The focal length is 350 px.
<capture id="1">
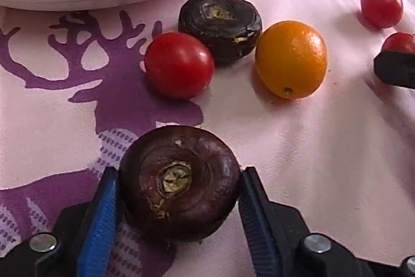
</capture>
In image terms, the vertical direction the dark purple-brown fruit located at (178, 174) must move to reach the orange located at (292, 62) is up.
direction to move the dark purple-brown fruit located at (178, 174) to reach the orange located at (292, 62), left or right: right
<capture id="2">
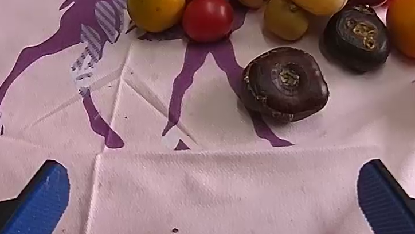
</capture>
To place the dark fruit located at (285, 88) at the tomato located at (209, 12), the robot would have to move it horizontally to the left in the image.
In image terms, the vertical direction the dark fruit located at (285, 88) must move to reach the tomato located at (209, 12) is up.
